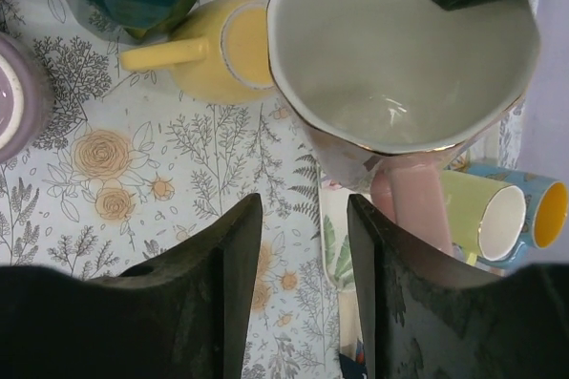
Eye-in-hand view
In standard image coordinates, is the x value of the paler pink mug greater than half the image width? yes
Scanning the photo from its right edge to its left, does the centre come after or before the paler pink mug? after
